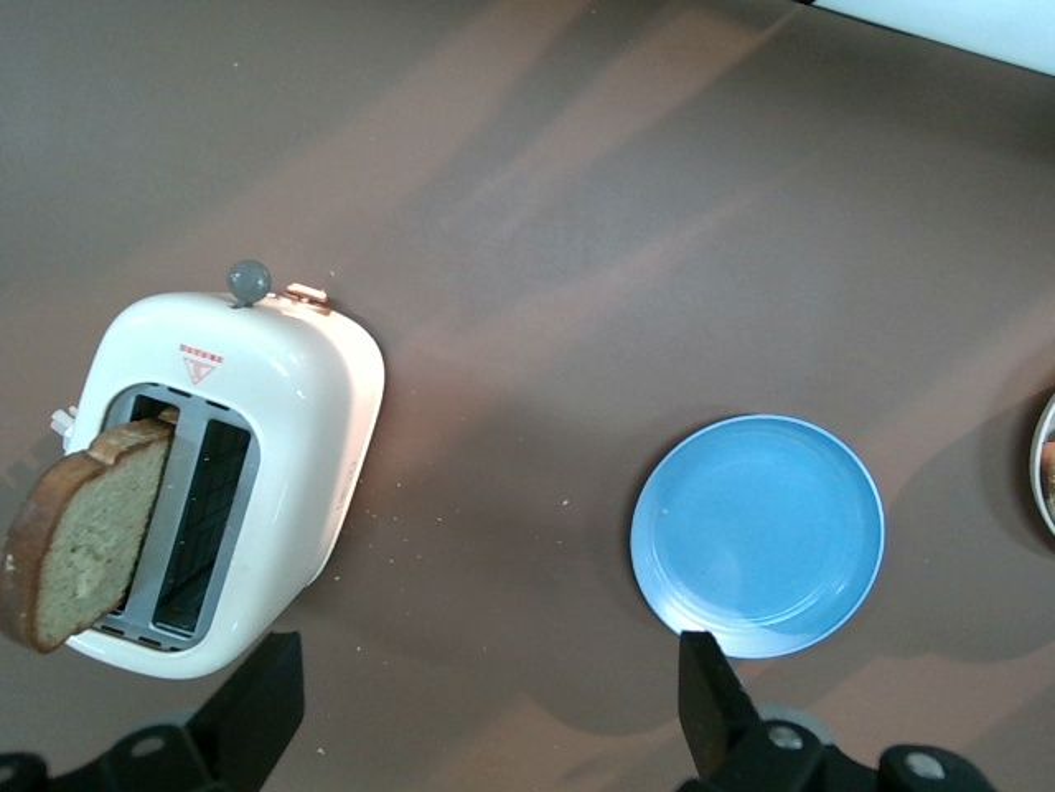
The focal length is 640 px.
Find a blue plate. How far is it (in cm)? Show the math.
Location: (755, 532)
Endpoints: (632, 537), (882, 537)
Span in pixels = 882 − 632 = 250 px
True span ≈ 19.9 cm
Distance = focal length × true span / span in pixels = 640 × 19.9 / 250 = 50.9 cm
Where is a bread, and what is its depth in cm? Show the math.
Location: (75, 537)
Endpoints: (41, 652), (107, 431)
Span in pixels = √((107 − 41)² + (652 − 431)²) = 231 px
True span ≈ 10.9 cm
Distance = focal length × true span / span in pixels = 640 × 10.9 / 231 = 30.2 cm
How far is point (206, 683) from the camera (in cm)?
54.6
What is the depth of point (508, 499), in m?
0.52
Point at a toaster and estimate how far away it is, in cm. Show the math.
Location: (269, 380)
Endpoints: (131, 670), (264, 270)
Span in pixels = √((264 − 131)² + (670 − 270)²) = 422 px
True span ≈ 24.4 cm
Distance = focal length × true span / span in pixels = 640 × 24.4 / 422 = 37.0 cm
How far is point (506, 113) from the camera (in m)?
0.48
